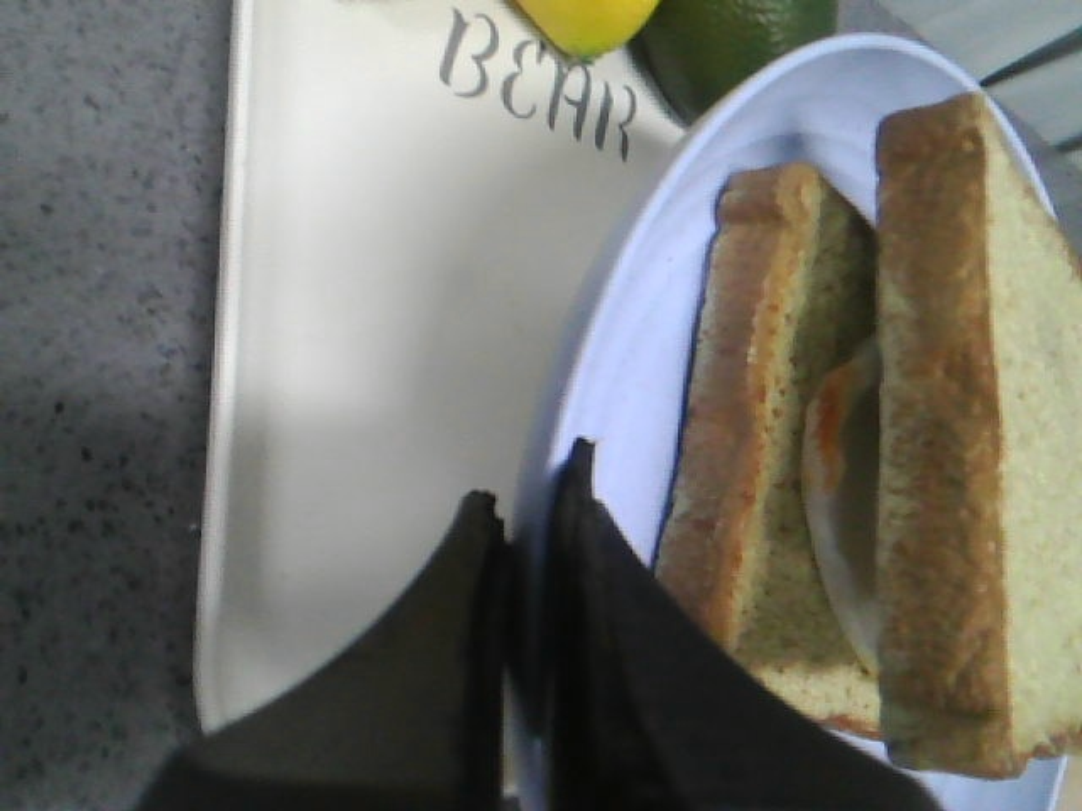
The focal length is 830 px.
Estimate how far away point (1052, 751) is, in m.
0.15
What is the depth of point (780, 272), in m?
0.18
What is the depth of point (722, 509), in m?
0.17
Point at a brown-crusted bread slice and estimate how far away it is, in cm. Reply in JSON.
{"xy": [978, 565], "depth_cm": 14.5}
